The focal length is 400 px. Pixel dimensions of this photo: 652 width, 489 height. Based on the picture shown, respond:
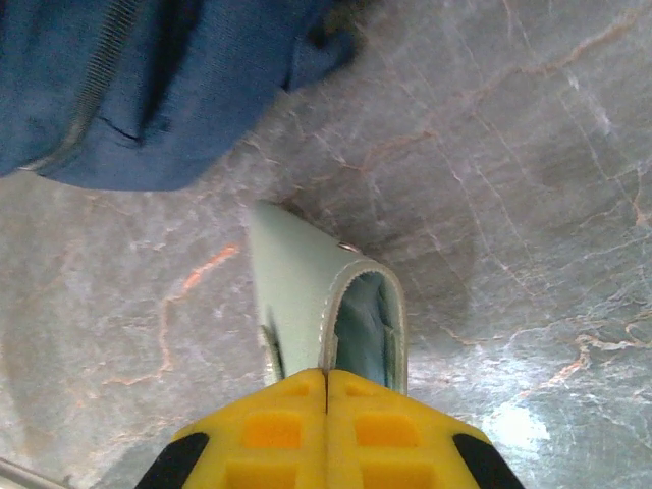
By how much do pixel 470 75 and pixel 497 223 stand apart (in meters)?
0.051

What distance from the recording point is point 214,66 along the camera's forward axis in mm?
127

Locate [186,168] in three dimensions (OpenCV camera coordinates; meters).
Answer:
(-0.064, -0.033, 0.179)

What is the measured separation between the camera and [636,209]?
115 mm

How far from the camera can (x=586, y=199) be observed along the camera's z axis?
4.77 inches

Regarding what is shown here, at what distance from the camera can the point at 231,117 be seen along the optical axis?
148mm

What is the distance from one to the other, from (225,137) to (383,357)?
103mm

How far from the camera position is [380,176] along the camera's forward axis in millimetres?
155

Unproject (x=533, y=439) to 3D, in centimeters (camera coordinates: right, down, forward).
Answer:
(7.3, 7.1, 14.1)

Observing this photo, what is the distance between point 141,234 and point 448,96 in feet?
0.640

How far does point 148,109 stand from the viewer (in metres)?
0.143

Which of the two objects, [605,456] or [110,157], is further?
[110,157]

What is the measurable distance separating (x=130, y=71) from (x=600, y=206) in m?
0.156

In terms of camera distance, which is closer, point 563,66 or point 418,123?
point 563,66

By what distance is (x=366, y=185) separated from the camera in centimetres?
15.9

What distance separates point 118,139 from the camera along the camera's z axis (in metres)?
0.151

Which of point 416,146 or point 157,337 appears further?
point 157,337

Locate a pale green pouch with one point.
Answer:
(301,306)
